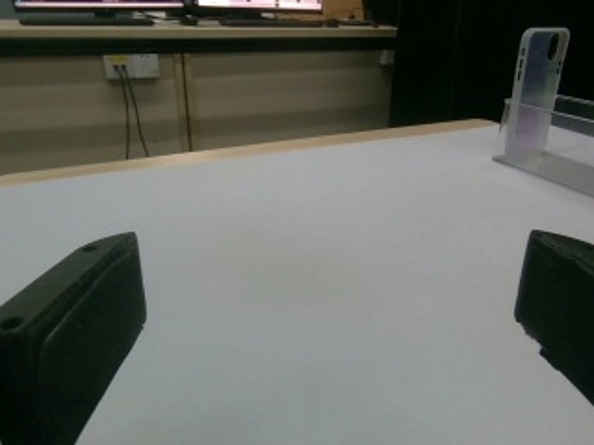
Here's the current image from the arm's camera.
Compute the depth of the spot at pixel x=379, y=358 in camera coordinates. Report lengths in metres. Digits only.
0.215

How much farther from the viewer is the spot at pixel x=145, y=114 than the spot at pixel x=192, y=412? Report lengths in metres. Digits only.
1.236

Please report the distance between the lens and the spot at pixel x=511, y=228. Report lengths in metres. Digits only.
0.347

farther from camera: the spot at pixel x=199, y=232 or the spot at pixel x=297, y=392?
spot at pixel x=199, y=232

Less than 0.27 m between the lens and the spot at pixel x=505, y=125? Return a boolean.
False

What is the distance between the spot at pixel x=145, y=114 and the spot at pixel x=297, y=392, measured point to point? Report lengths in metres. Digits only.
1.417

